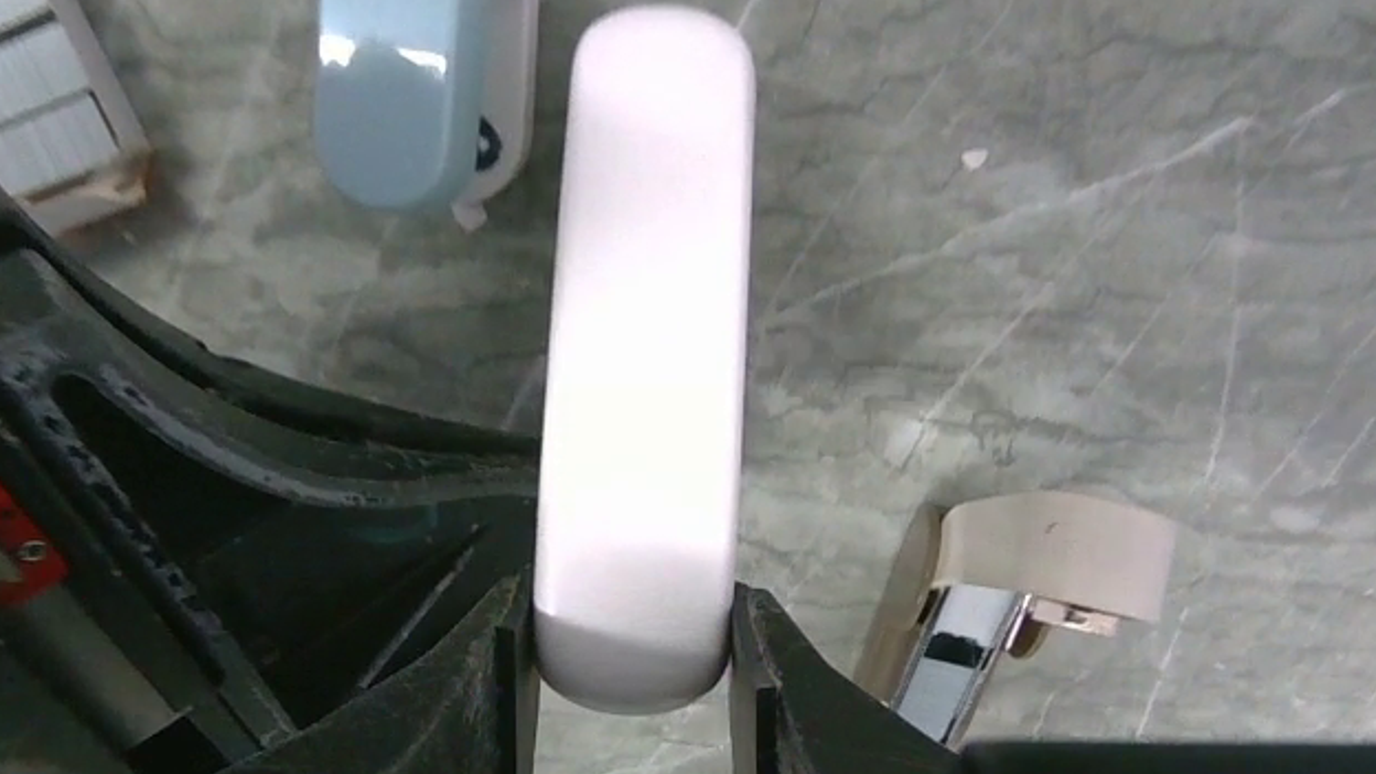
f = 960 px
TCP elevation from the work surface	6 cm
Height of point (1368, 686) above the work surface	0 cm
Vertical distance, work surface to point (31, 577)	12 cm
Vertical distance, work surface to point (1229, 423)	0 cm
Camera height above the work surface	19 cm
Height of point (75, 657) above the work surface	11 cm
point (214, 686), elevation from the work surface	10 cm
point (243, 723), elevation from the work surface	10 cm
